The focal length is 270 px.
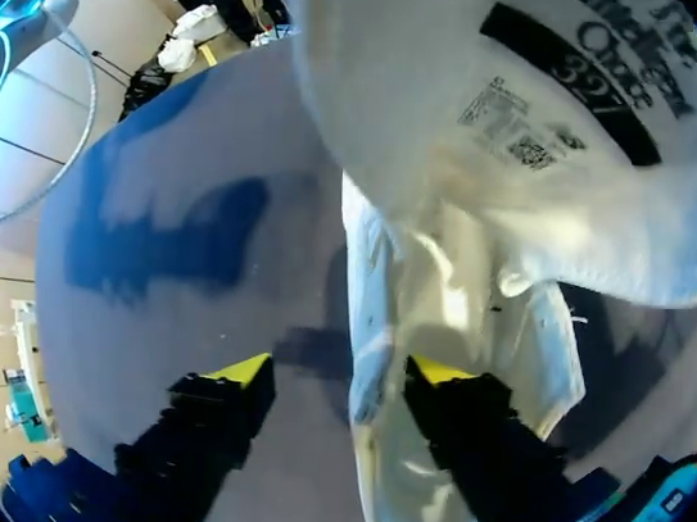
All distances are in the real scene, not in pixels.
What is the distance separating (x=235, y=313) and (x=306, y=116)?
0.169 m

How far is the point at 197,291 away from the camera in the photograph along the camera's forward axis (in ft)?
0.671

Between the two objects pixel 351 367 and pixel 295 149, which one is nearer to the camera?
pixel 351 367

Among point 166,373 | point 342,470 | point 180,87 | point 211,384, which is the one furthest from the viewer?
point 180,87

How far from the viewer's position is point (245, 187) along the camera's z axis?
0.668 feet

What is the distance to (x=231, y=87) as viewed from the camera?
0.223 metres

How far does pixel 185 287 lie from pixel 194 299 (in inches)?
0.60

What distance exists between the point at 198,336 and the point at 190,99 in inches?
10.32

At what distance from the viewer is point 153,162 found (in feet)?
0.776

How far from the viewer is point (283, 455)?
17.6 centimetres

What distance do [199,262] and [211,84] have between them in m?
0.206

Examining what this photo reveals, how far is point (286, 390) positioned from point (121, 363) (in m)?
0.233

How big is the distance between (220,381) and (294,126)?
0.195 m

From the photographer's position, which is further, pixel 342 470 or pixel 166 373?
pixel 166 373

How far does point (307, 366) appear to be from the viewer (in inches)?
7.07

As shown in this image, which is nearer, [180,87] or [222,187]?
[222,187]

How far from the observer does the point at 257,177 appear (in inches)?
7.97

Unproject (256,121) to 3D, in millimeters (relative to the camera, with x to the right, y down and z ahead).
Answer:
(-82, -125, 210)

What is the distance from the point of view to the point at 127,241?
0.234 metres

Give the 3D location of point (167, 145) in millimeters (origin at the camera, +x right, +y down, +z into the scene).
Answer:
(-202, -128, 234)

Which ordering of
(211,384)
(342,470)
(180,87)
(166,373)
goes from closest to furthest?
(211,384) < (342,470) < (166,373) < (180,87)

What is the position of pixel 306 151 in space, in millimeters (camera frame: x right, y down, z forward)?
(-32, -84, 196)

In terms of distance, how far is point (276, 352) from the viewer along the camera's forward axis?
0.607 ft
